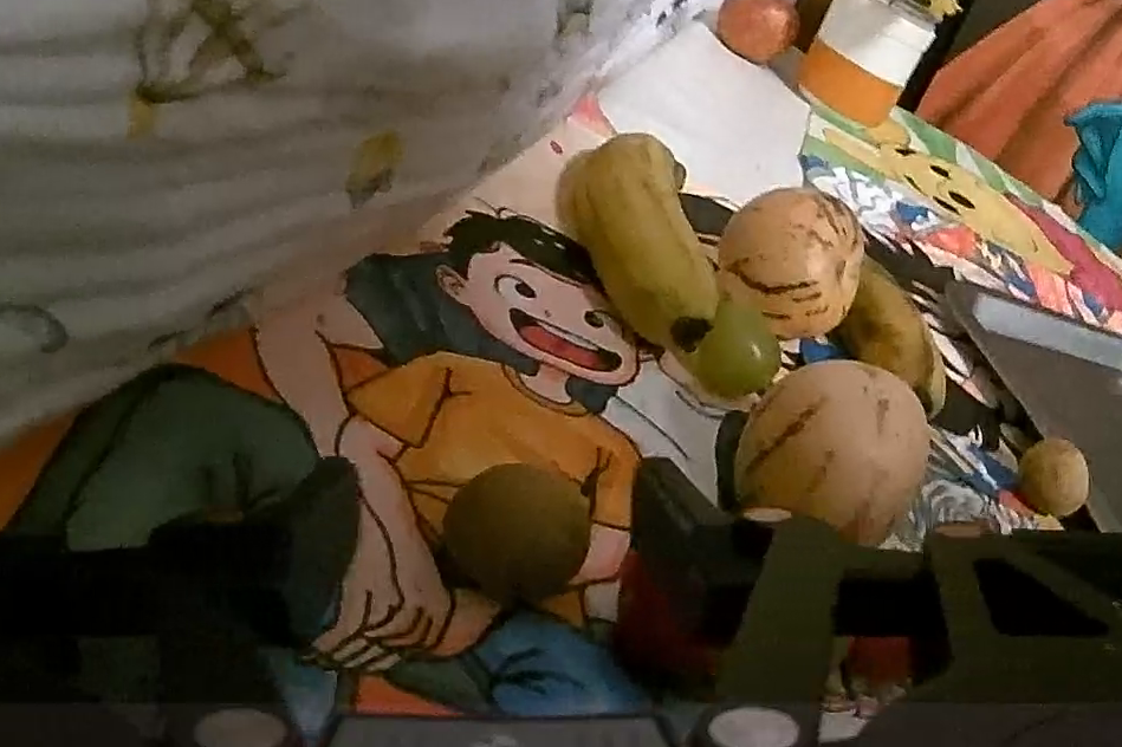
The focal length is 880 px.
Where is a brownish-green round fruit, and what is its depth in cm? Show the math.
Pixel: (518, 534)
Endpoints: (454, 496), (580, 568)
Size in the image = sqrt((580 - 454)**2 + (568 - 496)**2) = 145 px
True size ~ 2.9 cm
Depth = focal length * true size / size in the image = 880 * 2.9 / 145 = 17.6 cm
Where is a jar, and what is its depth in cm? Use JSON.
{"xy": [861, 50], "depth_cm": 58.3}
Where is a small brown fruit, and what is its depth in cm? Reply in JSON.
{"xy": [1054, 478], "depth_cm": 25.6}
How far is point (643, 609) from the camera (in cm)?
16.6
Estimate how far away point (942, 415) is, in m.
0.30
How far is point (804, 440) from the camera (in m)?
0.19
